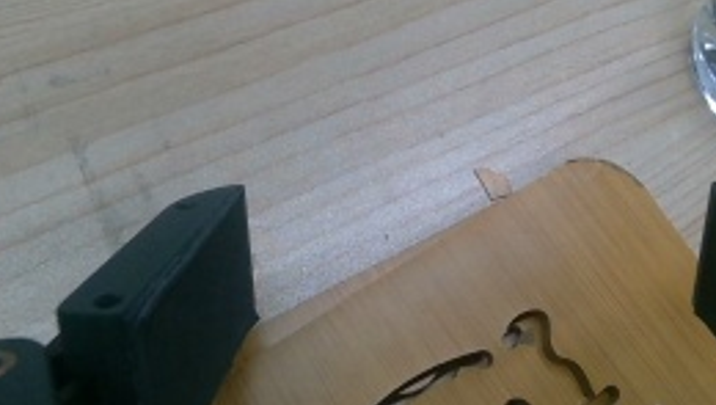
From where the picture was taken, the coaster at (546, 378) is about 113 millimetres away.
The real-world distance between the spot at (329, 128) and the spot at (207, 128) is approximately 27 millimetres.
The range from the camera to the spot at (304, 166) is 134 millimetres.
